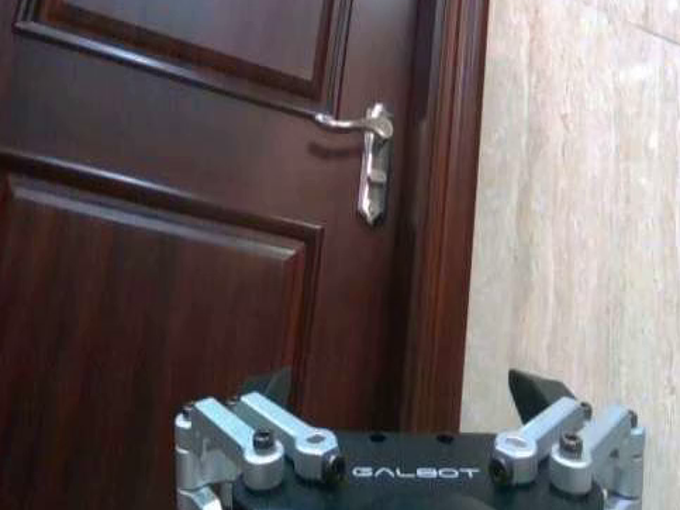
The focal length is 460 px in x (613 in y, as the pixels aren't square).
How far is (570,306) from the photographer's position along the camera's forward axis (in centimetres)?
62.2

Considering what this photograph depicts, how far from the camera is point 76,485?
1.961 feet

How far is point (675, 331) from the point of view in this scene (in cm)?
64.2

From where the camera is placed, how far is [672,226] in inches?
26.14

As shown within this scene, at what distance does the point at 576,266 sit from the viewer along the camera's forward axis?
2.068ft

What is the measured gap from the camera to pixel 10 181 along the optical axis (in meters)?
0.614

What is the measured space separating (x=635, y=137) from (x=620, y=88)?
0.064 metres

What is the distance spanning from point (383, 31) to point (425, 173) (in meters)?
0.219

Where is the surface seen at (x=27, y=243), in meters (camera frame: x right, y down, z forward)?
(-0.395, -0.012, 0.611)

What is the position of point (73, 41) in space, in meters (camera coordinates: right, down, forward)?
(-0.362, -0.220, 0.644)

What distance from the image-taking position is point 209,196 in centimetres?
65.5

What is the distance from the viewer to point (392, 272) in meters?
0.683

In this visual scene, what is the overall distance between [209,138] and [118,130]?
11.7 centimetres

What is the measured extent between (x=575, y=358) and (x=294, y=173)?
444 millimetres
